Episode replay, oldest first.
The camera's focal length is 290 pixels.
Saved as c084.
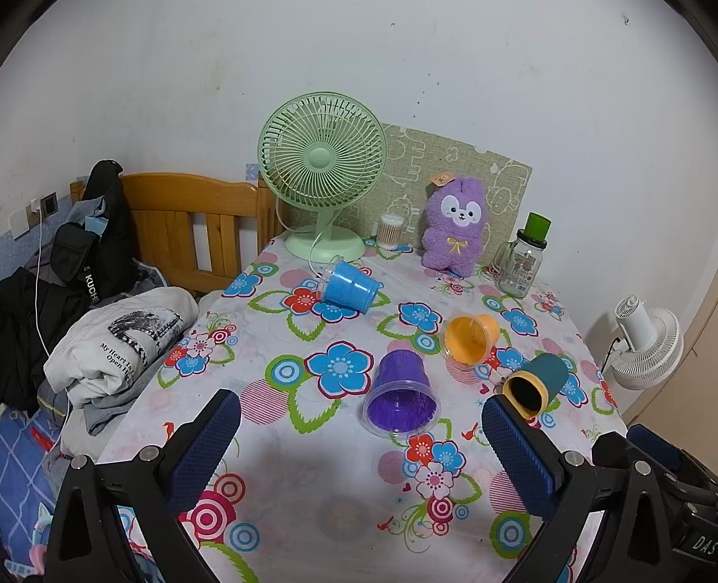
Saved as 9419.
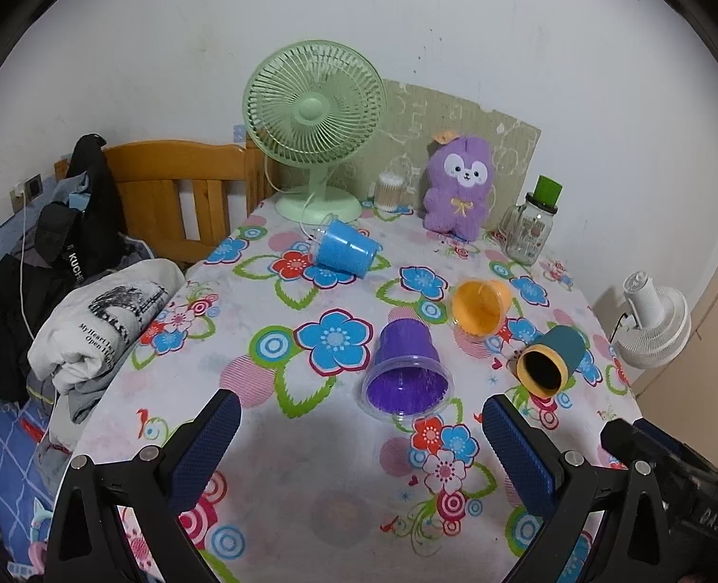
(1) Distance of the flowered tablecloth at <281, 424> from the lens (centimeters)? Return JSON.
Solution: {"result_cm": 22.8}
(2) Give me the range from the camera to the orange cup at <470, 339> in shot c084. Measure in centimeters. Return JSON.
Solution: {"result_cm": 40.4}
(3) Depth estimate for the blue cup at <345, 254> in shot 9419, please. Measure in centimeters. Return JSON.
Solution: {"result_cm": 38.1}
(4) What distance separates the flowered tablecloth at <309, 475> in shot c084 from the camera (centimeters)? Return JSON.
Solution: {"result_cm": 23.1}
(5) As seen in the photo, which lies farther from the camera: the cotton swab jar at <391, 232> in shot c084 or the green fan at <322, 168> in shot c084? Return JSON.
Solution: {"result": "cotton swab jar"}
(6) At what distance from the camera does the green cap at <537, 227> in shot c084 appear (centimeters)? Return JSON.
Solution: {"result_cm": 50.9}
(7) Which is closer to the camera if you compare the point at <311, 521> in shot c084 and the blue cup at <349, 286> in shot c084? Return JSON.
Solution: {"result": "point at <311, 521> in shot c084"}
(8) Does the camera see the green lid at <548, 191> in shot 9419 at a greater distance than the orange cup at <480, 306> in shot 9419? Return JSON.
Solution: {"result": true}
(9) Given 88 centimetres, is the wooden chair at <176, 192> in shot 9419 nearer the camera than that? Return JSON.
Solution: {"result": true}
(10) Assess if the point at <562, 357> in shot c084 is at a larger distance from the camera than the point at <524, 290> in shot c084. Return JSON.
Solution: {"result": false}
